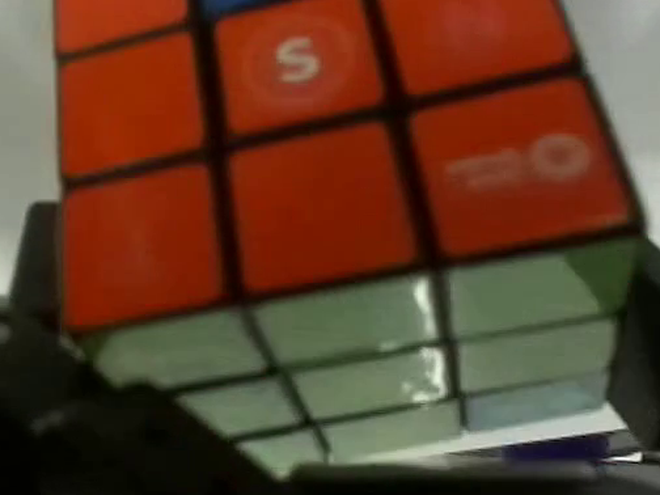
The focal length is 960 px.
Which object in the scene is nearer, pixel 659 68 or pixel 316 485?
pixel 316 485

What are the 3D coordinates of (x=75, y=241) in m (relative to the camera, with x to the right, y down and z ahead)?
(-0.031, -0.001, 0.113)

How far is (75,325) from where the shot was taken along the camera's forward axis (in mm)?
110

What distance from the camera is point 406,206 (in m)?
0.113

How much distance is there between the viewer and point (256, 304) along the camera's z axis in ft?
0.362

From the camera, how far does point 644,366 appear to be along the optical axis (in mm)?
141

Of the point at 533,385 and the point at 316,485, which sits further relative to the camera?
the point at 533,385

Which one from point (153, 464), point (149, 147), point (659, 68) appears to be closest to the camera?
point (153, 464)

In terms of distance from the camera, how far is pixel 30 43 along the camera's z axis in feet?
0.465

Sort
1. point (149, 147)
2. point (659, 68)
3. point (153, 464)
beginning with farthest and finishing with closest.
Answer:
point (659, 68)
point (149, 147)
point (153, 464)

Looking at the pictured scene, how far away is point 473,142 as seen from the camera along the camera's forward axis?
0.376 feet

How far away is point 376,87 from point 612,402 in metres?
0.062

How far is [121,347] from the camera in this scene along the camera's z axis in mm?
113

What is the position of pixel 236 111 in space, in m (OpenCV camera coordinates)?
(-0.012, -0.017, 0.118)

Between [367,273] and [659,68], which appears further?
[659,68]

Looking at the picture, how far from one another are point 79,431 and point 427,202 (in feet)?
0.156

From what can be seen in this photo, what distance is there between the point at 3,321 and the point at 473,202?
2.25 inches

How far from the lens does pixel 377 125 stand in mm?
116

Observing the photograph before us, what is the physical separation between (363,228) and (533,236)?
0.71 inches

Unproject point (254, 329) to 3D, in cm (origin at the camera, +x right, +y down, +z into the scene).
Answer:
(-0.9, 1.0, 11.5)

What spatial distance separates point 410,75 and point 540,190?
2.0cm

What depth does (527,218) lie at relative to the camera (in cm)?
11.1

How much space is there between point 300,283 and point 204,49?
3.4cm
